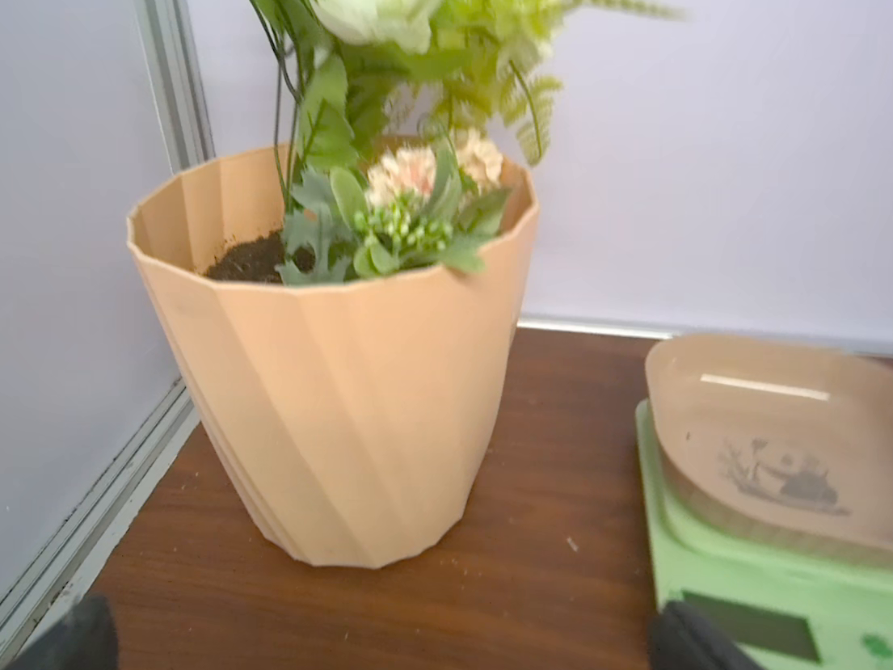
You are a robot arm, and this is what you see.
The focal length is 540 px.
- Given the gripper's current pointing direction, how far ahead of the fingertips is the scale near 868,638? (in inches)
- Roughly 3.5 in ahead of the tips.
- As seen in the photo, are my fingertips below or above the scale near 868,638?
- The fingertips appear above the scale near 868,638 in the photo.
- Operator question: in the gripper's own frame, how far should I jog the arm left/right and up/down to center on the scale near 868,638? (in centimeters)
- Move the gripper 21.8 cm to the right and 14.4 cm down.
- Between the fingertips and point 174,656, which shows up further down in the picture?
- In the picture, point 174,656 appears further down.
